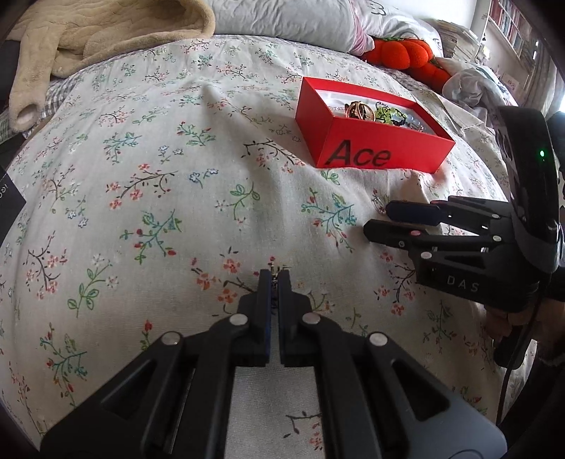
**Question:** How far back from the lens is pixel 102,255?
**Answer:** around 0.108m

**Question:** Answer this for the image: pixel 129,174 closer to the camera than pixel 453,182? True or false?
**Answer:** true

**Question:** What is the distance between the camera and pixel 310,141?
**Answer:** around 0.200m

**Question:** Let me know how far beyond pixel 272,373 pixel 163,98 sits along the viewing direction.
**Answer:** around 0.140m

**Question:** the depth at pixel 290,144?
**Answer:** around 0.204m

**Question:** How much distance lies between pixel 272,373 and pixel 129,174, point to point?
**Answer:** around 0.177m

**Question:** What is the direct line distance between pixel 310,141 and pixel 163,98?
**Answer:** around 0.207m

